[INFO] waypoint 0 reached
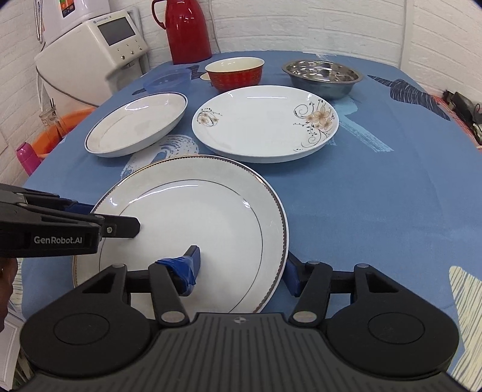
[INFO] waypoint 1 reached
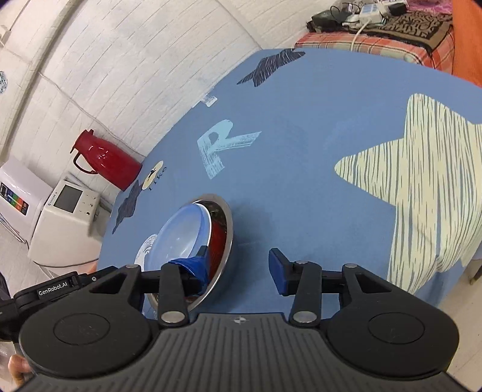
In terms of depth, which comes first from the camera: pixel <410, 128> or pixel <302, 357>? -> pixel <302, 357>
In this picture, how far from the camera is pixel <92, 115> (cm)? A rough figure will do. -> 74 cm
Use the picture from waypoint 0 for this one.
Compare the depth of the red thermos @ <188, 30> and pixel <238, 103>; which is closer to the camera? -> pixel <238, 103>
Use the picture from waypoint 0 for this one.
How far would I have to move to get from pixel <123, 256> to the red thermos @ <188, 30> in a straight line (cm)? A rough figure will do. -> 71 cm
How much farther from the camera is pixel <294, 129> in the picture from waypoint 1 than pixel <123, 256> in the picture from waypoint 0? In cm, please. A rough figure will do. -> 15 cm
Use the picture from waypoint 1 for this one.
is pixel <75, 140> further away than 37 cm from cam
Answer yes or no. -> yes
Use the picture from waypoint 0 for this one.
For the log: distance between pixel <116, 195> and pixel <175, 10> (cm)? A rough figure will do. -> 68 cm
